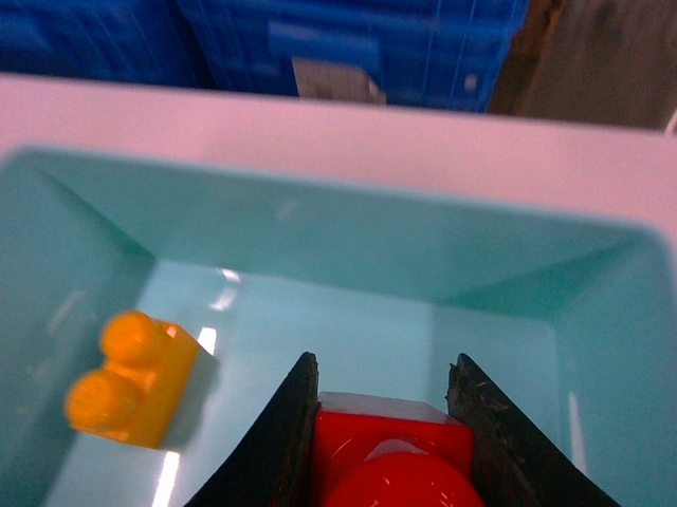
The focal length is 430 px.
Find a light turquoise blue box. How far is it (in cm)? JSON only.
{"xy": [132, 237], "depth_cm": 27.7}
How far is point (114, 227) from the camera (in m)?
0.273
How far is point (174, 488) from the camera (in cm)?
24.0
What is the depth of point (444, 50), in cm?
36.5
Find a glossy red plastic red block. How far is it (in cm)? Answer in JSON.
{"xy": [386, 451], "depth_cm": 7.3}
